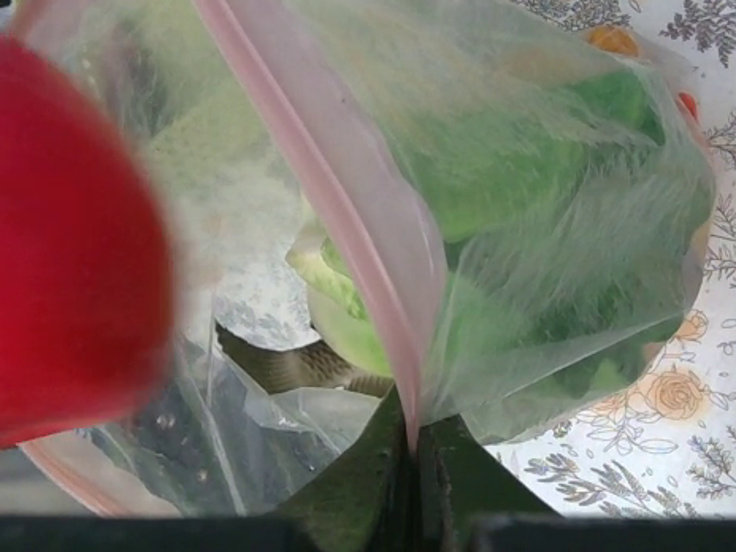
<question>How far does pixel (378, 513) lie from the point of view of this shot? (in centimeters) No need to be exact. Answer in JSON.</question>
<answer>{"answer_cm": 8}</answer>
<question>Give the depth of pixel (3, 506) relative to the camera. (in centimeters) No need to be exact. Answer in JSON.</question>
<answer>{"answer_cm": 72}</answer>
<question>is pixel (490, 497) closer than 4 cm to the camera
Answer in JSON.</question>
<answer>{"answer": false}</answer>
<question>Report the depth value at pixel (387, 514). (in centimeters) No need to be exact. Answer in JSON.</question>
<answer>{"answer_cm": 8}</answer>
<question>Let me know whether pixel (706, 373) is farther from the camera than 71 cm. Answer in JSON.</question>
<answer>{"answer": false}</answer>
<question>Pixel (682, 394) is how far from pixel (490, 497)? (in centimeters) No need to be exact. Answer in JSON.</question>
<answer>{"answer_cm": 32}</answer>
